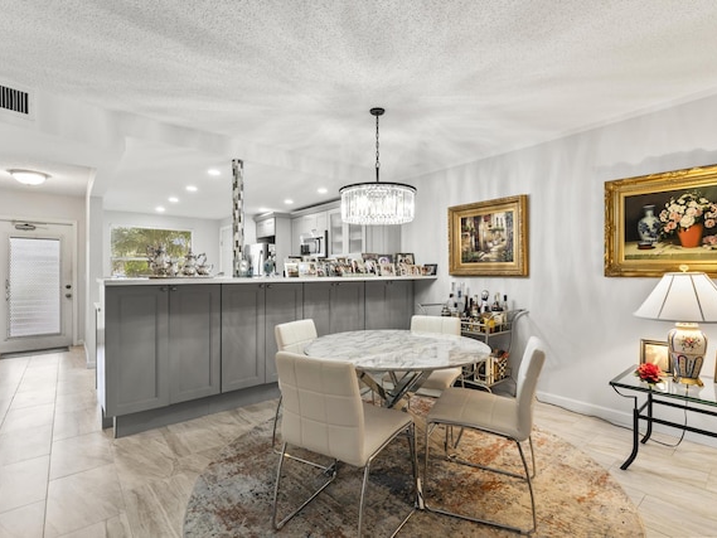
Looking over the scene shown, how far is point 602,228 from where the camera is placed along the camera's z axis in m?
3.00

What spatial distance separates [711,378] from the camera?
239 cm

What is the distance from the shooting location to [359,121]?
10.1 feet

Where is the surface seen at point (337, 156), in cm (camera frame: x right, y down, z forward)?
(-22, -120, 401)

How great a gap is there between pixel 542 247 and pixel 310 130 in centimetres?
235

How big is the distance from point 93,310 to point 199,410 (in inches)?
97.4

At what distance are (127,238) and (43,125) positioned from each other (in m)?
4.75

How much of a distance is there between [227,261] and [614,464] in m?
6.92

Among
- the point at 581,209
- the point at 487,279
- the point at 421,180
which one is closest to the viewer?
the point at 581,209

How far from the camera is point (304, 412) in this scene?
1.66 meters

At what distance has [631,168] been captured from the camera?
2857mm

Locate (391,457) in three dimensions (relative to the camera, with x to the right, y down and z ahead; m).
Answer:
(0.21, 1.20, 2.38)

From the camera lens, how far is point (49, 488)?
2102 mm

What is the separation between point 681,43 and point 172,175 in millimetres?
4462

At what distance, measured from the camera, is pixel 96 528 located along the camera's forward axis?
178 cm

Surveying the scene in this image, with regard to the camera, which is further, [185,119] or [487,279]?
[487,279]

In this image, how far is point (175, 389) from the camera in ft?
9.70

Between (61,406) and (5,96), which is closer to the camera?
(5,96)

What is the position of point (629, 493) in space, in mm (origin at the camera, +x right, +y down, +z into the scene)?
(1466, 1211, 1981)

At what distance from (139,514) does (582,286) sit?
3410mm

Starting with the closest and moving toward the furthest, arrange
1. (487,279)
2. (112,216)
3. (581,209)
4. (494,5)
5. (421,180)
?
(494,5), (581,209), (487,279), (421,180), (112,216)

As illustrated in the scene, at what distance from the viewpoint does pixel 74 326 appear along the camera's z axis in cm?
585
